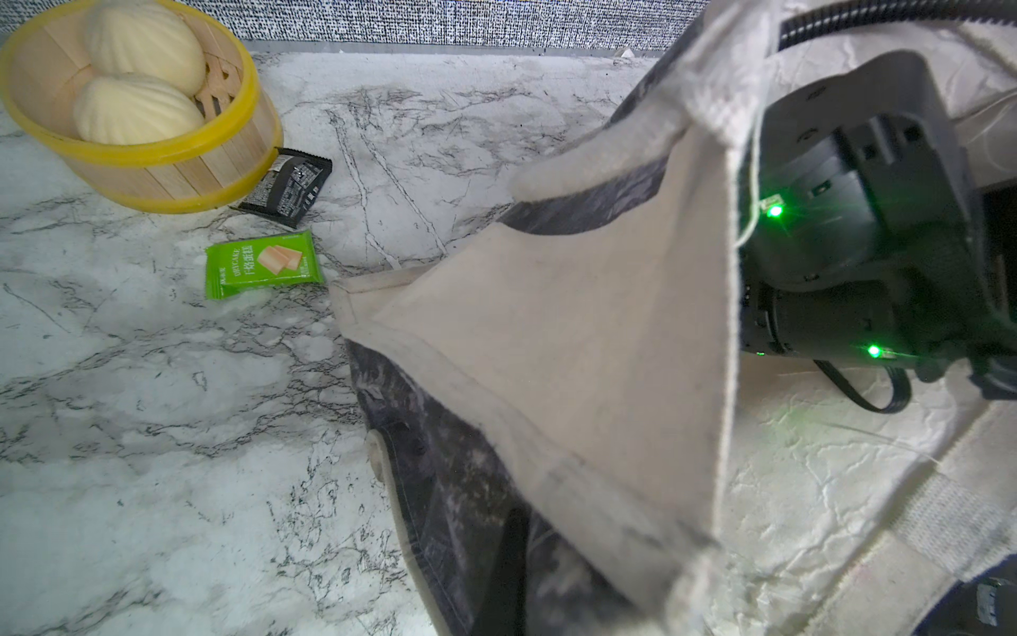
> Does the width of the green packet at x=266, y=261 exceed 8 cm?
no
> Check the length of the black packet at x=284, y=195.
6.9 cm
